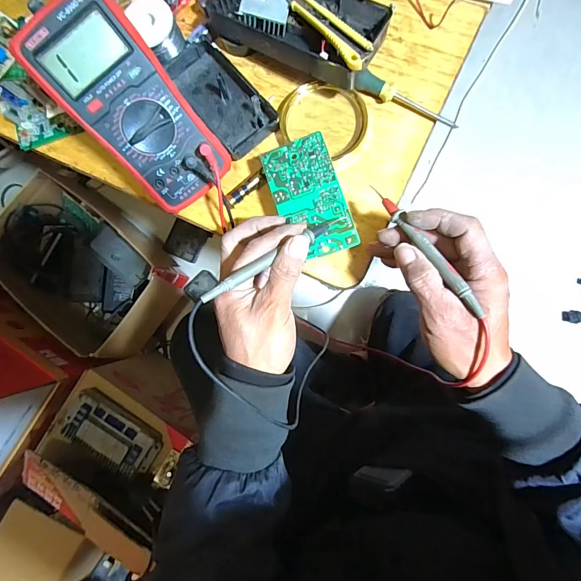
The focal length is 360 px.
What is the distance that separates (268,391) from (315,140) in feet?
0.76

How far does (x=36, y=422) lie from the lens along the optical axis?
675mm

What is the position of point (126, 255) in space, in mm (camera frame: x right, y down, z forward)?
(-388, -83, 844)

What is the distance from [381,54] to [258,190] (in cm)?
19.3

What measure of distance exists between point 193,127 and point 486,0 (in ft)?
1.08

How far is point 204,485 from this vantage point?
27.8 cm

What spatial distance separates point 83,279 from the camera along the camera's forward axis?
0.83 m

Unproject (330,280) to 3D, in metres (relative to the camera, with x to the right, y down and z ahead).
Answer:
(0.041, -0.011, 0.372)

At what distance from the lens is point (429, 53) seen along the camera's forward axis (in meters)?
0.37

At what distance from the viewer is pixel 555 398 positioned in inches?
11.15

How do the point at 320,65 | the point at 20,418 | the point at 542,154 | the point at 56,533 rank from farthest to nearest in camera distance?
the point at 542,154
the point at 56,533
the point at 20,418
the point at 320,65

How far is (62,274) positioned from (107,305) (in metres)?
0.14

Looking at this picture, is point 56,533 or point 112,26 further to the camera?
point 56,533

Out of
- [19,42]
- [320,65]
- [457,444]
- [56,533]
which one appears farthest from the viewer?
[56,533]

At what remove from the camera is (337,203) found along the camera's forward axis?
1.102ft

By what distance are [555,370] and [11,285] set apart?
1.27m

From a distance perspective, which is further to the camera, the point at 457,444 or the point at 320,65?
the point at 457,444

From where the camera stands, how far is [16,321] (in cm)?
75.3

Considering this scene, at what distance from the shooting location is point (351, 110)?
0.38 meters

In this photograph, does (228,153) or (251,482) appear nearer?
(251,482)

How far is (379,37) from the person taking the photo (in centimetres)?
34.1

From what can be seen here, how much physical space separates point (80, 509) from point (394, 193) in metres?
0.69

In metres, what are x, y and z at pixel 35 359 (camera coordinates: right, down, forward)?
(-0.492, 0.133, 0.696)
